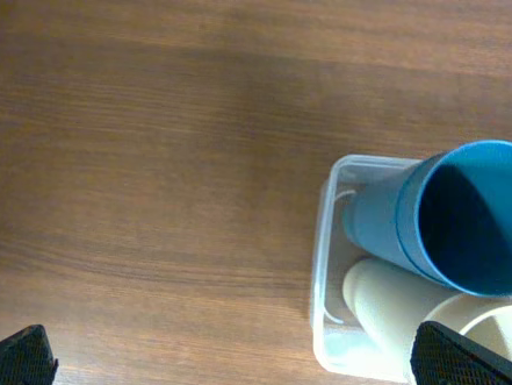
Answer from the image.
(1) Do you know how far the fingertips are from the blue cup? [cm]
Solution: 27.2
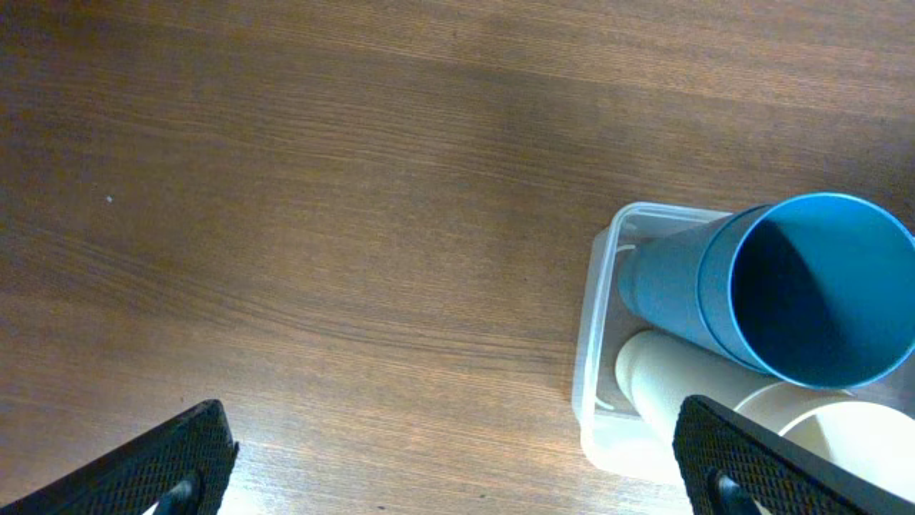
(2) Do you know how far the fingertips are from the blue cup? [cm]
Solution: 28.3
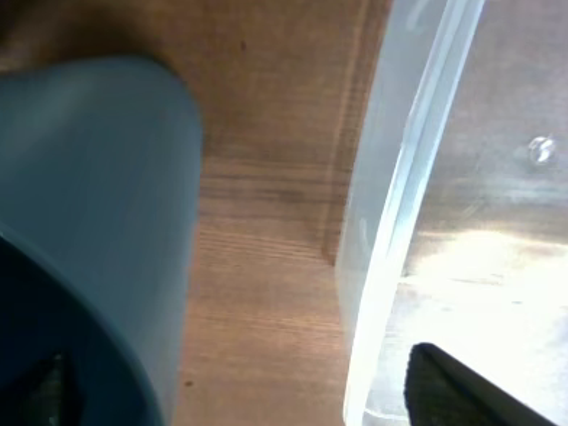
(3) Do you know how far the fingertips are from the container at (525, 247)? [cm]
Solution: 20.4
